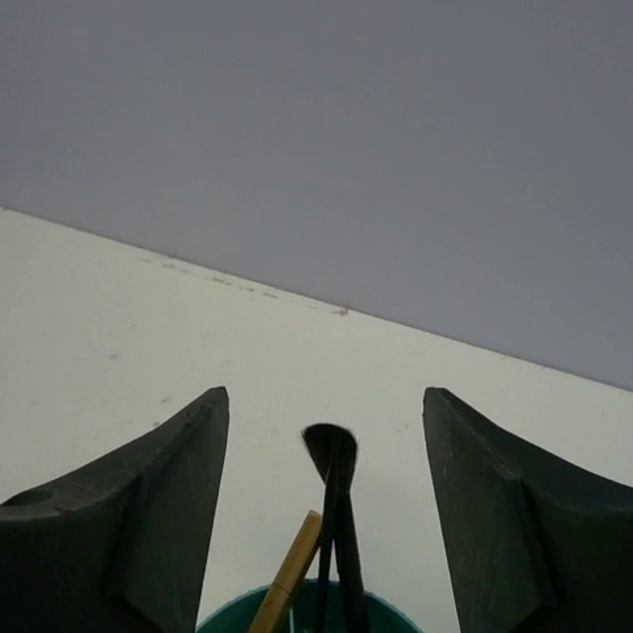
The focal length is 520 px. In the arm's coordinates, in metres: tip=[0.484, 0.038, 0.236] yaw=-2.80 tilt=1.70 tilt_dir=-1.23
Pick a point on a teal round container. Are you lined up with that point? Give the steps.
Teal round container: pixel (393, 615)
Spot straight below the gripper: (344, 608)
Offset right in the image ~ 0.024 m
Offset up in the image ~ -0.001 m
Image right, in the arm's axes = (cos(yaw), sin(yaw)) = (cos(-2.80), sin(-2.80)) = (-0.942, -0.335)
Image up, in the arm's axes = (-sin(yaw), cos(yaw)) = (0.335, -0.942)
Move = offset right * image right + offset up * image up = 0.024 * (-0.942, -0.335) + (-0.001) * (0.335, -0.942) = (-0.023, -0.007) m
Target = tip + move = (0.484, 0.038) + (-0.023, -0.007) = (0.461, 0.031) m
Distance to move = sqrt((-0.023)**2 + (-0.007)**2) = 0.024 m
Lined up (within 0.02 m)? 0.024 >= 0.02, so no
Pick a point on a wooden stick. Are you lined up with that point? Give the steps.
Wooden stick: pixel (289, 580)
Spot straight below the gripper: (344, 608)
Offset right in the image ~ -0.026 m
Offset up in the image ~ 0.010 m
Image right, in the arm's axes = (cos(yaw), sin(yaw)) = (cos(-2.80), sin(-2.80)) = (-0.942, -0.335)
Image up, in the arm's axes = (-sin(yaw), cos(yaw)) = (0.335, -0.942)
Move = offset right * image right + offset up * image up = -0.026 * (-0.942, -0.335) + 0.010 * (0.335, -0.942) = (0.028, -0.001) m
Target = tip + move = (0.484, 0.038) + (0.028, -0.001) = (0.512, 0.037) m
Distance to move = sqrt(0.028**2 + (-0.001)**2) = 0.028 m
Lined up (within 0.02 m)? 0.028 >= 0.02, so no
